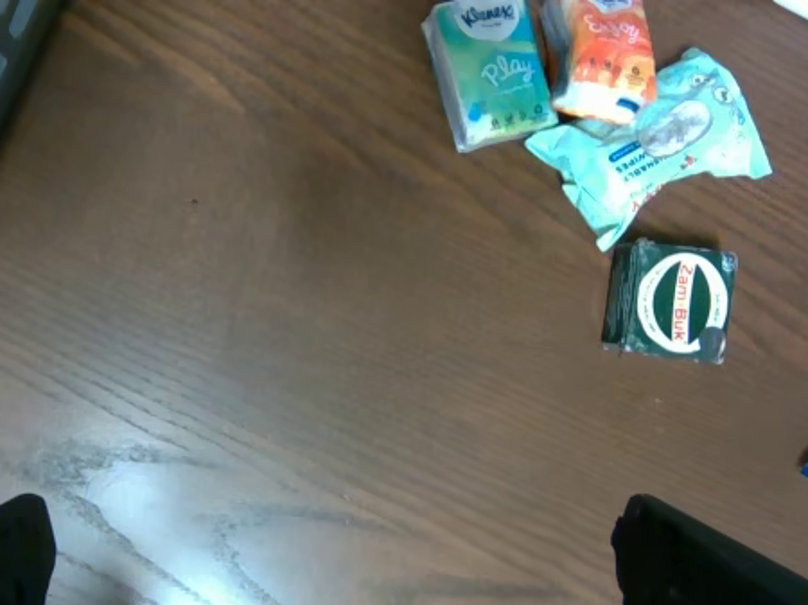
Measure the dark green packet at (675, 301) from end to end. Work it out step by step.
Physical size ≈ 6.5 cm
Edge pixels: (610, 292), (729, 309)
Size in the image = √((729 − 610)² + (309 − 292)²) = 120 px
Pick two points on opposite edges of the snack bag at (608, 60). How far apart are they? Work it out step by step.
Physical size ≈ 4.9 cm
Edge pixels: (551, 65), (653, 57)
Size in the image = √((653 − 551)² + (65 − 57)²) = 102 px
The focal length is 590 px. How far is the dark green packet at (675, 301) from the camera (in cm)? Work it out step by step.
Distance from the camera = focal length × physical size ÷ size in the image = 590 × 6.5 ÷ 120 = 32.0 cm
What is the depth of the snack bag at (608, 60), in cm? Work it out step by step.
Distance from the camera = focal length × physical size ÷ size in the image = 590 × 4.9 ÷ 102 = 28.3 cm
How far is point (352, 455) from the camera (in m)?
0.327
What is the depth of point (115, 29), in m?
0.304
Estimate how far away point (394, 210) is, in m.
0.325
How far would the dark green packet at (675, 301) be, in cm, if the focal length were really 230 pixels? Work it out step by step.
Distance from the camera = focal length × physical size ÷ size in the image = 230 × 6.5 ÷ 120 = 12.5 cm
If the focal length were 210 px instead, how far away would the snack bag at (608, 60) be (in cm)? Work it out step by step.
Distance from the camera = focal length × physical size ÷ size in the image = 210 × 4.9 ÷ 102 = 10.1 cm
